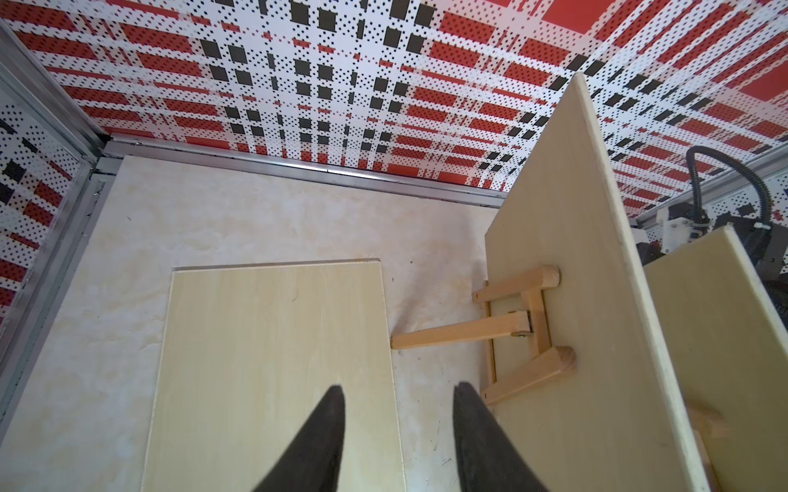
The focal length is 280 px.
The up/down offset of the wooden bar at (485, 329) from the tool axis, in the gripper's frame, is 121 millimeters down.
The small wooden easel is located 184 millimeters from the end effector's fingertips.
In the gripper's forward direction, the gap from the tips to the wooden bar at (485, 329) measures 162 millimeters.
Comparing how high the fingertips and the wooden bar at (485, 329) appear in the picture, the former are lower.
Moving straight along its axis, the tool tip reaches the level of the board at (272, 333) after 234 millimeters.
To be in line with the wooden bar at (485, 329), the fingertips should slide 93 millimeters to the right.
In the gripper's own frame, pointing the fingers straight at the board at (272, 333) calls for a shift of 179 millimeters to the left and 197 millimeters down.
